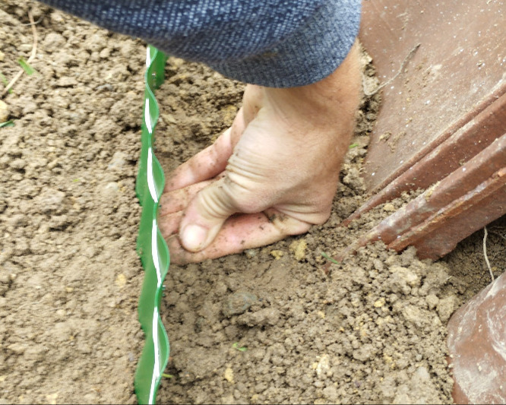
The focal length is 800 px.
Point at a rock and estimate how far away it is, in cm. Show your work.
Position in the image: (238, 303)
Endpoints: (222, 311), (254, 295)
Size in the image = sqrt((254 - 222)^2 + (311 - 295)^2) = 36 px
Physical size ≈ 2.9 cm
Distance from the camera = focal length * physical size / size in the image = 800 * 2.9 / 36 = 64.4 cm
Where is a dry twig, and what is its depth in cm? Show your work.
Position in the image: (396, 74)
Endpoints: (366, 96), (420, 44)
Size in the image = sqrt((420 - 366)^2 + (96 - 44)^2) = 75 px
Physical size ≈ 6.8 cm
Distance from the camera = focal length * physical size / size in the image = 800 * 6.8 / 75 = 72.5 cm
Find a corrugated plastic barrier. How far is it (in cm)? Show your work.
Position in the image: (153, 240)
Endpoints: (150, 45), (150, 401)
Size in the image = 401 - 45 = 356 px
Physical size ≈ 27.1 cm
Distance from the camera = focal length * physical size / size in the image = 800 * 27.1 / 356 = 60.9 cm
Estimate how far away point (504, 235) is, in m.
0.648
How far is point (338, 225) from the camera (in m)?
0.683
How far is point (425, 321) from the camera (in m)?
0.593
